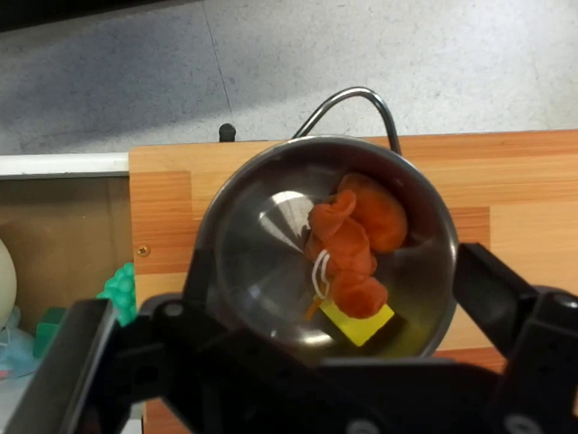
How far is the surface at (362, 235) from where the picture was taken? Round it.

Depth: 0.23 metres.

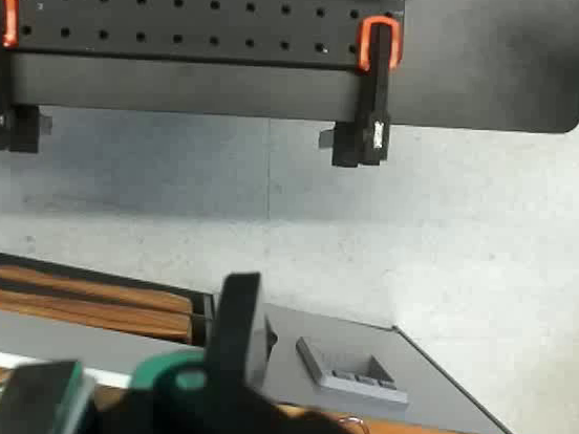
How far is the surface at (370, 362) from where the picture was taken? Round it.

Depth: 0.98 metres.

